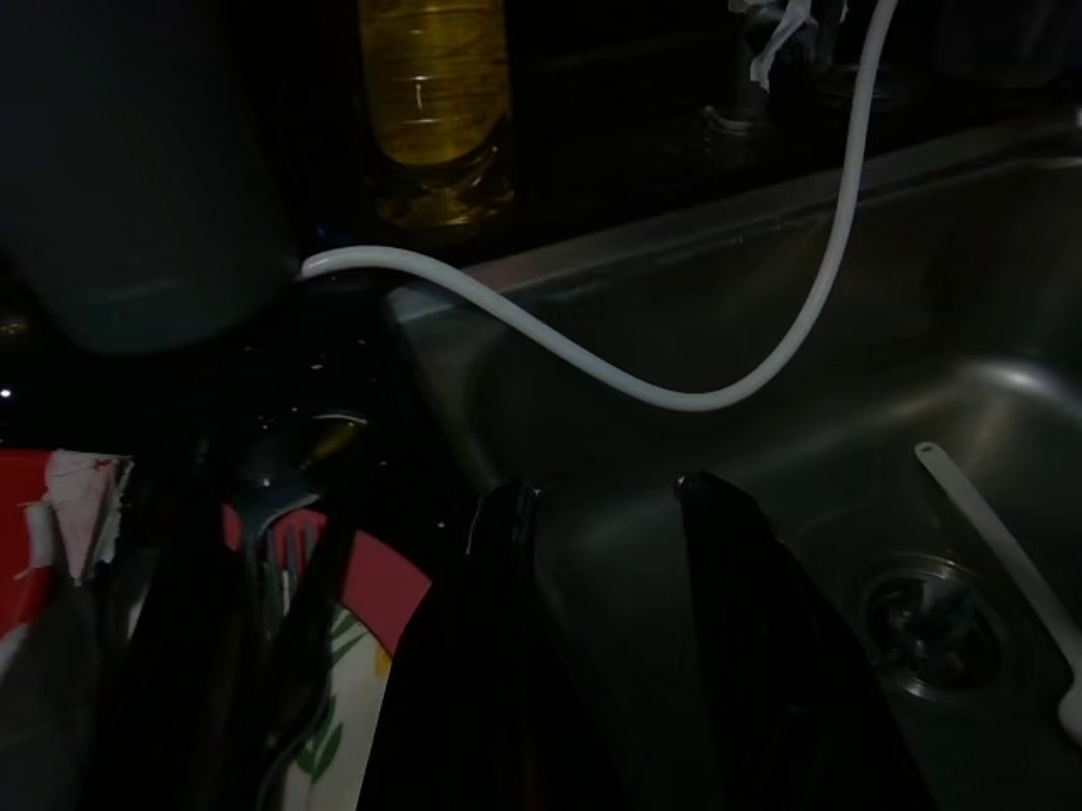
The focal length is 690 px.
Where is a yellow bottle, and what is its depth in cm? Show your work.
Position in the image: (433, 51)
Edges: (369, 115), (508, 105)
Span in the image = √((508 − 369)² + (115 − 105)²) = 139 px
Real span ≈ 7.0 cm
Depth = focal length × real span ÷ span in the image = 690 × 7.0 ÷ 139 = 34.7 cm
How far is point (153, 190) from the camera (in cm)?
24.6
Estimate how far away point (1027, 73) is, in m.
0.46
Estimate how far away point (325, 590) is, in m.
0.17
